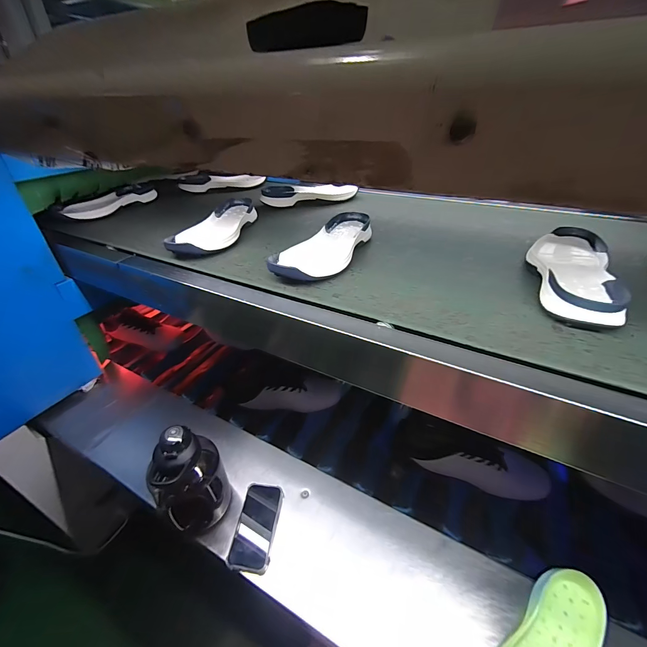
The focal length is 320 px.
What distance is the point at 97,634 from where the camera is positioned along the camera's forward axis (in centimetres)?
121.2

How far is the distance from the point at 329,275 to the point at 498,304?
0.914ft

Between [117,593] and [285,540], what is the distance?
121.6 cm

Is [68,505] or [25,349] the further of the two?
[68,505]

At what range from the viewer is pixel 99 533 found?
1.117m

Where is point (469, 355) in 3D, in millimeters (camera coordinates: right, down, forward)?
(185, 40, 406)

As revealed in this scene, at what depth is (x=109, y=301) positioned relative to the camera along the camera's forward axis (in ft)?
3.094

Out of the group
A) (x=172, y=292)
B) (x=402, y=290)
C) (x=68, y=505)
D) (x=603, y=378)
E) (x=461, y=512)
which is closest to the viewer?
(x=603, y=378)

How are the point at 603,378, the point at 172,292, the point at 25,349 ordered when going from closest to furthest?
the point at 603,378
the point at 172,292
the point at 25,349

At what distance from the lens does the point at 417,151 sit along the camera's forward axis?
7.72 inches

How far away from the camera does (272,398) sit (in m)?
0.859

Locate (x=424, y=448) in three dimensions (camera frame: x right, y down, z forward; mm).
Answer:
(230, 285, 728)

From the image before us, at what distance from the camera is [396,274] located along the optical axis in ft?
1.979

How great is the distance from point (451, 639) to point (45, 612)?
5.029ft

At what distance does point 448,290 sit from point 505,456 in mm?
438

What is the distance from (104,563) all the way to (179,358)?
94.8cm

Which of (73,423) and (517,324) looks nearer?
(517,324)

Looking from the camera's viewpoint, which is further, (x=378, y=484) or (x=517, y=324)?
(x=378, y=484)

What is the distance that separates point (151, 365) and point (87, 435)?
1.162 ft

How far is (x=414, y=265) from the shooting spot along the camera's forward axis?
62.8 cm

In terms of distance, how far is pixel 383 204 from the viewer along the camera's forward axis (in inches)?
39.02

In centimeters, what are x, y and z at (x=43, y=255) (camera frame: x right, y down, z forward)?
(-70.3, -17.1, 78.4)

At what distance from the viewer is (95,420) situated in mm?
848
